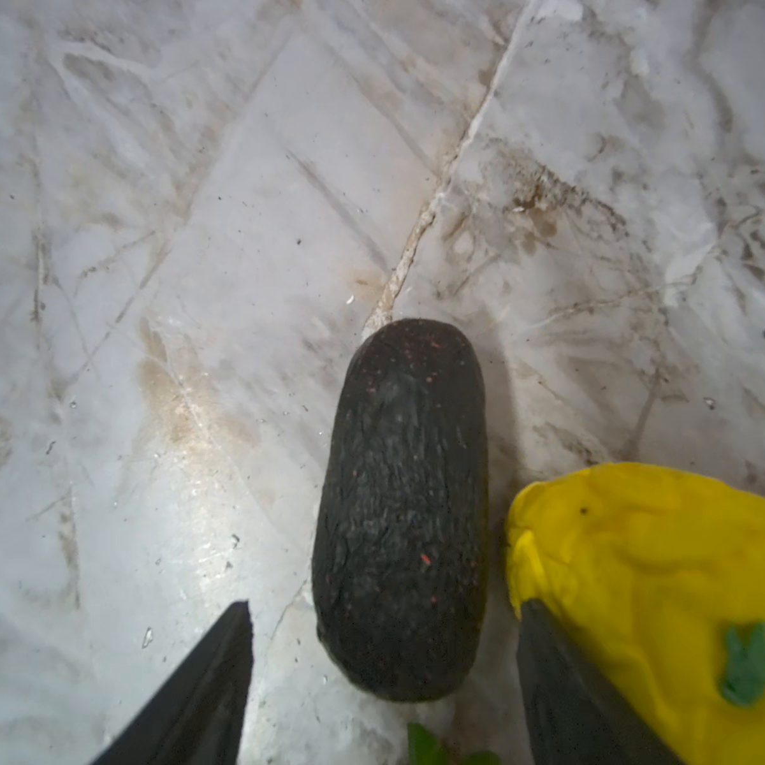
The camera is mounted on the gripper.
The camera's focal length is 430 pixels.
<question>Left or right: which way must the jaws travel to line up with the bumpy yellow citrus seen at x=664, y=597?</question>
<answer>right</answer>
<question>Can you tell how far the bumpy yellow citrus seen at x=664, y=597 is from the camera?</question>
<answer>roughly 82 mm</answer>
